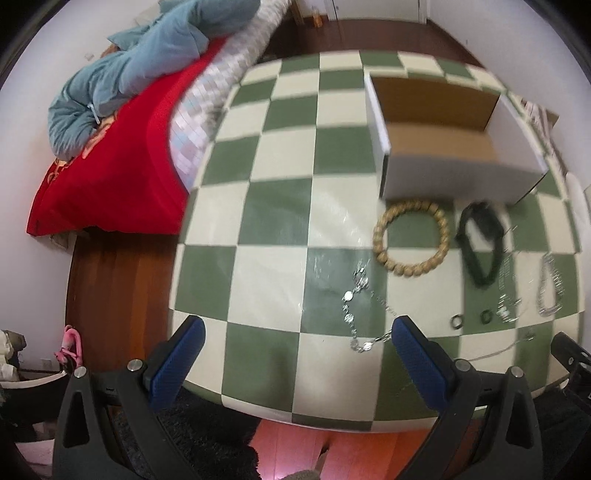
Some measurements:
the point at [375, 279] observed depth: 192 mm
camera-to-point at [270, 82] distance: 315 mm
nearer to lens (the point at [122, 236] / the point at [244, 408]): The point at [244, 408]
spatial distance the point at [122, 236] to the point at [238, 64]: 1026 mm
